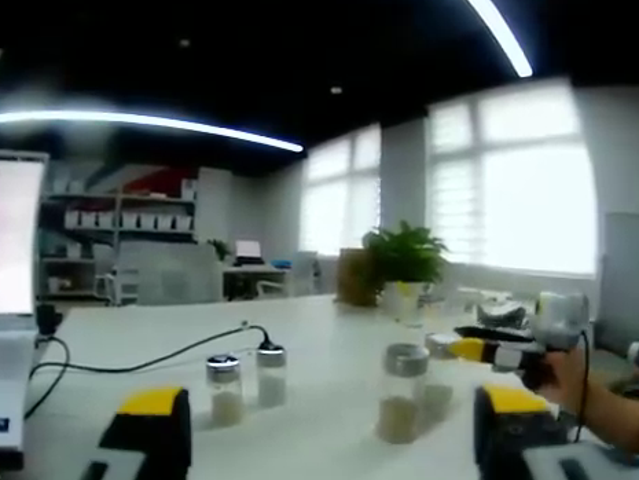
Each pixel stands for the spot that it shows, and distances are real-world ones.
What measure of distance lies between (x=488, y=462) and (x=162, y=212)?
5.371 m

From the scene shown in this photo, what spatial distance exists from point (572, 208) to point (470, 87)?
1.566 m

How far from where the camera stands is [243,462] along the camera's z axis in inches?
9.38

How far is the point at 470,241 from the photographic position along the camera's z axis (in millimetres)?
2417

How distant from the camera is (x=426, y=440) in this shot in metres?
0.282

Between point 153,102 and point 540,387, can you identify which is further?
point 153,102

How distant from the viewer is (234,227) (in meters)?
5.297

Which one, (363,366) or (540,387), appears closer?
(540,387)

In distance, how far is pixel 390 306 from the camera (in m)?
1.080

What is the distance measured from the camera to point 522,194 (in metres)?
2.012

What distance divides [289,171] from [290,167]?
3.10 inches

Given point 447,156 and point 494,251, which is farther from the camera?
point 447,156

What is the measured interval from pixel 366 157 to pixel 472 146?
1.507 metres

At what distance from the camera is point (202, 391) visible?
398 mm

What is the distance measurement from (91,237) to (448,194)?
5293 mm

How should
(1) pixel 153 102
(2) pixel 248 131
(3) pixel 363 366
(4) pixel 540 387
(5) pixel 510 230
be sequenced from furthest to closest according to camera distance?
(2) pixel 248 131, (1) pixel 153 102, (5) pixel 510 230, (3) pixel 363 366, (4) pixel 540 387

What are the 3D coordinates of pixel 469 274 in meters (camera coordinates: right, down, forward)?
(1.377, 0.297, 2.373)

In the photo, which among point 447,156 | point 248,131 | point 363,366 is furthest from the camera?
point 248,131

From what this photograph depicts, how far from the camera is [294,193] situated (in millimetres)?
4878

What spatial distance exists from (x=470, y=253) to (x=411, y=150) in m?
1.335

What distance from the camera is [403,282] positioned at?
107.8cm

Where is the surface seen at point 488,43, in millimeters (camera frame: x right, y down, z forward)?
(1491, -1847, 1818)

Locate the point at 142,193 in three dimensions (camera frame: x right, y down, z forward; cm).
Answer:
(-313.7, -88.3, 434.5)
